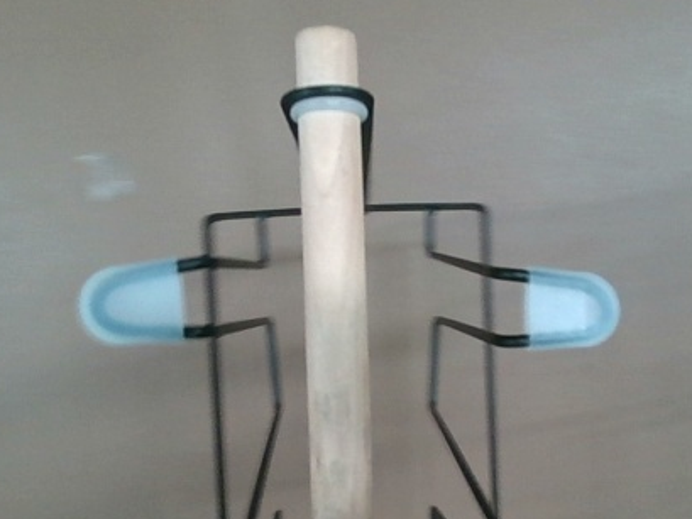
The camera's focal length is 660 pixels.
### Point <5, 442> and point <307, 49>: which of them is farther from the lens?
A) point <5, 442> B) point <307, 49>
A

